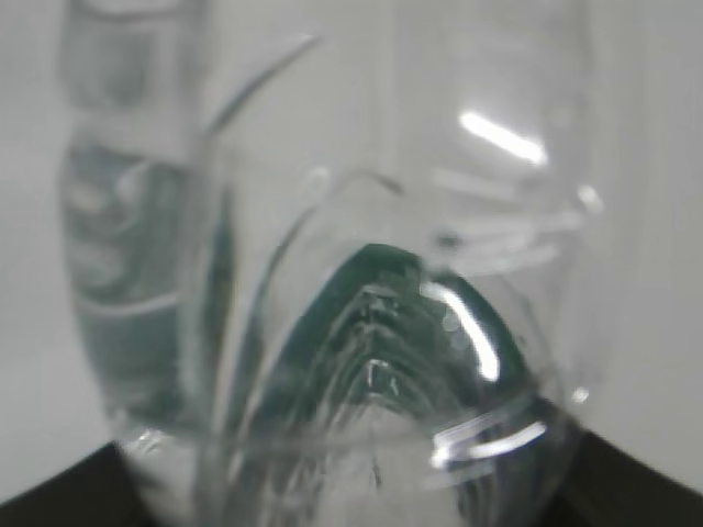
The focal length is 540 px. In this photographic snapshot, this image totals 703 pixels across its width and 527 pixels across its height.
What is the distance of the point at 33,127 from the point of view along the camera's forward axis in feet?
1.035

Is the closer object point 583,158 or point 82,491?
point 82,491

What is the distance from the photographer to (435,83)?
33.6 centimetres

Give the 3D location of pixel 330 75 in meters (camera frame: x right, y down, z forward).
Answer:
(-0.015, -0.103, 0.330)

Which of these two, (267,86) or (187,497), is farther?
(267,86)

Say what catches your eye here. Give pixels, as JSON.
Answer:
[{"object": "Nongfu Spring water bottle", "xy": [330, 284]}]

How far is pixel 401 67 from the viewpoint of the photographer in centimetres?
33.2

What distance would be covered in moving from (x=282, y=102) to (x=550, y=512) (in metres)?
0.296

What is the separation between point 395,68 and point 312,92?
53mm

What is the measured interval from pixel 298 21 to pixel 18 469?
0.333m

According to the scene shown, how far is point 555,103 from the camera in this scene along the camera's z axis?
339 millimetres

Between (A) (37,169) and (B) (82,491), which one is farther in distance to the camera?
(A) (37,169)

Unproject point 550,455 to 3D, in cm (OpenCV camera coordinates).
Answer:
(2.7, 2.9, 7.5)

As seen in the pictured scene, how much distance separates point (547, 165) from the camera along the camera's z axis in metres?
0.340

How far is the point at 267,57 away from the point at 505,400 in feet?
0.951

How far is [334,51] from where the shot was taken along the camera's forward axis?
330 mm

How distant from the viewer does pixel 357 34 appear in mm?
328

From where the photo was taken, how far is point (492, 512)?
9.3cm
